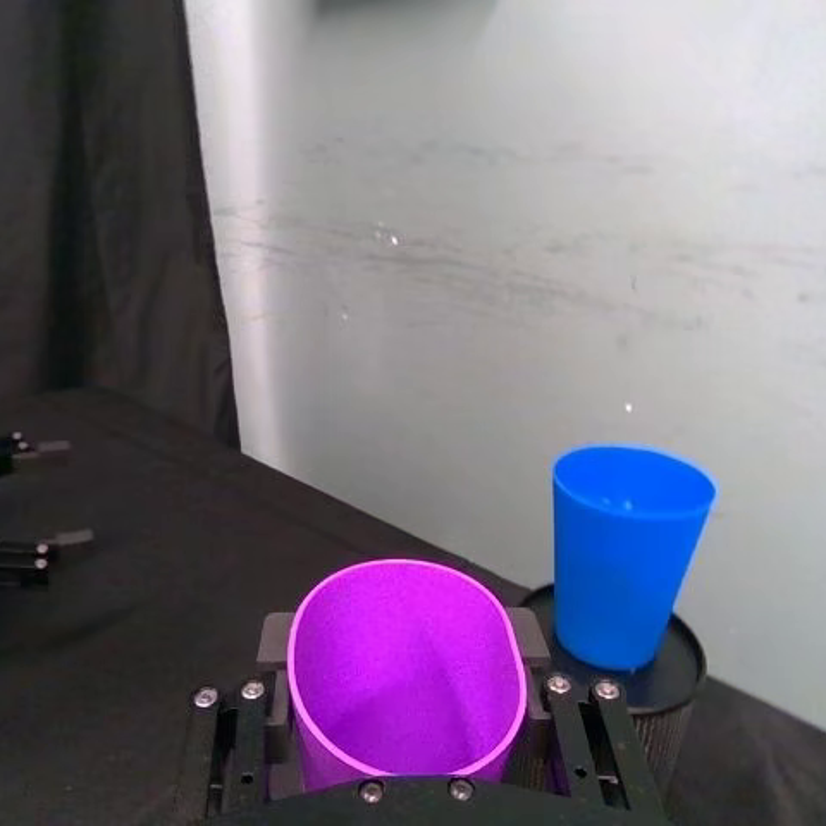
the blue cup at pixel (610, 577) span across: 5.2 cm.
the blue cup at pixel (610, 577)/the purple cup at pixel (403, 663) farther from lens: The blue cup.
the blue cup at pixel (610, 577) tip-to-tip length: 9.4 cm.
